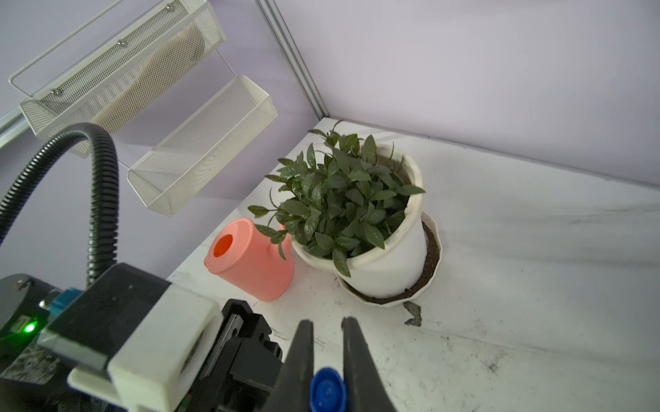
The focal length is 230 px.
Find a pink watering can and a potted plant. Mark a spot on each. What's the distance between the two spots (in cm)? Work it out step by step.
Pink watering can: at (244, 258), depth ~ 34.4 cm
Potted plant: at (349, 216), depth ~ 23.1 cm
Offset in the image plane ~ 15.9 cm
Depth offset = 34.4 - 23.1 = 11.3 cm
Straight-line distance = sqrt(offset in the image plane**2 + depth offset**2) = sqrt(15.9**2 + 11.3**2) = 19.5 cm
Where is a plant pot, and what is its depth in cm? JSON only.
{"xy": [386, 271], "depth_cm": 25.6}
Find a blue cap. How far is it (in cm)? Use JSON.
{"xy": [326, 388], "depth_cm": 7.2}
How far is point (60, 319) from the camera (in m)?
0.076
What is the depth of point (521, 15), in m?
0.261
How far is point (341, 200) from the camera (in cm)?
24.3
